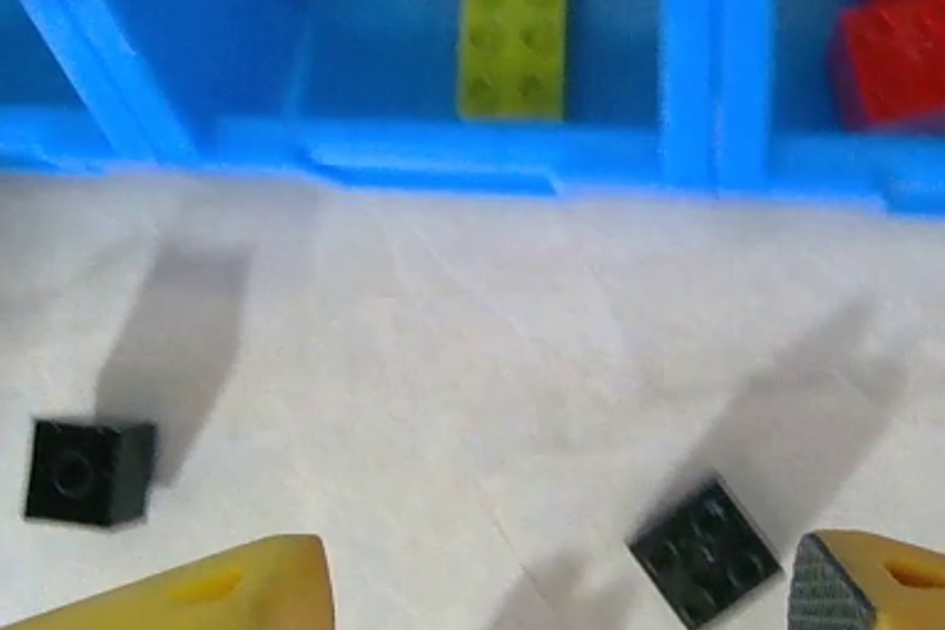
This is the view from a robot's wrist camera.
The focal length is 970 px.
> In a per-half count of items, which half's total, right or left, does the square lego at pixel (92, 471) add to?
left
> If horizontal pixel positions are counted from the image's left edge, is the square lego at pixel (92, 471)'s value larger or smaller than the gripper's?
smaller
